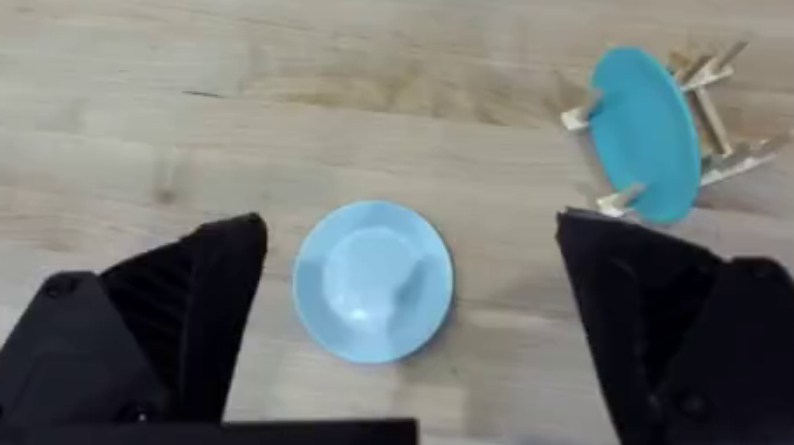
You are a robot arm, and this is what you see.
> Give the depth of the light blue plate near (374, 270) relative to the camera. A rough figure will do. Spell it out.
forty-six centimetres
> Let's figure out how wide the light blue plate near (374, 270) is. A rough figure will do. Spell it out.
eleven centimetres
